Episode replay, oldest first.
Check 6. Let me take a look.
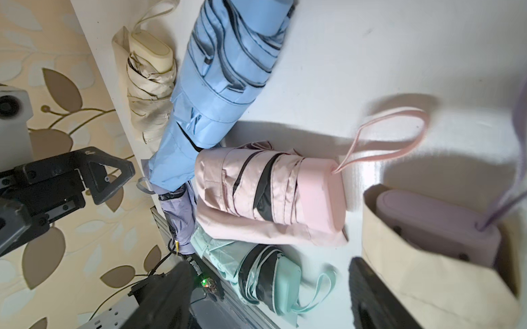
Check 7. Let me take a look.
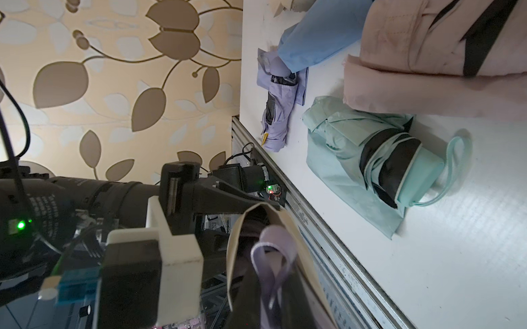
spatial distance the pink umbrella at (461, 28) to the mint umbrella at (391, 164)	0.115 m
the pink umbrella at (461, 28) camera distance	0.158 m
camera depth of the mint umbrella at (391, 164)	0.223 m
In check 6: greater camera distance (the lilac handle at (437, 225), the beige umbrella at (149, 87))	the beige umbrella
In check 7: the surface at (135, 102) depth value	0.686 m
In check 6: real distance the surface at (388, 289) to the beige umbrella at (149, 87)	0.295 m
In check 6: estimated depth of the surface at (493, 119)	0.101 m
